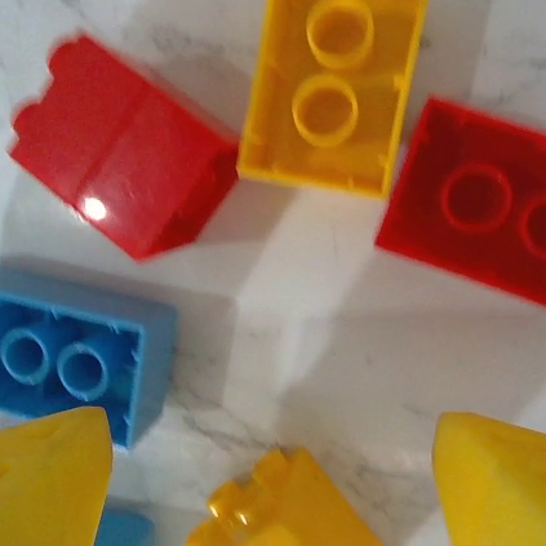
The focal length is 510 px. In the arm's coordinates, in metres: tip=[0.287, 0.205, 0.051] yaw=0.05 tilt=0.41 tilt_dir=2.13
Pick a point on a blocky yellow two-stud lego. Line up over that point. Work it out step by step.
Blocky yellow two-stud lego: at (345, 3)
Where the gripper would land: (306, 367)
Offset right in the image ≈ 0.011 m
Offset up in the image ≈ 0.082 m
Image right, in the arm's axes = (cos(yaw), sin(yaw)) = (cos(0.05), sin(0.05)) = (0.999, 0.050)
Image up, in the arm's axes = (-sin(yaw), cos(yaw)) = (-0.050, 0.999)
Move = offset right × image right + offset up × image up = 0.011 × (0.999, 0.050) + 0.082 × (-0.050, 0.999) = (0.007, 0.082) m
Target = tip + move = (0.287, 0.205) + (0.007, 0.082) = (0.294, 0.287) m
Distance to move = √(0.007² + 0.082²) = 0.082 m
Lined up already (within 0.02 m)? 0.082 ≥ 0.02, so no
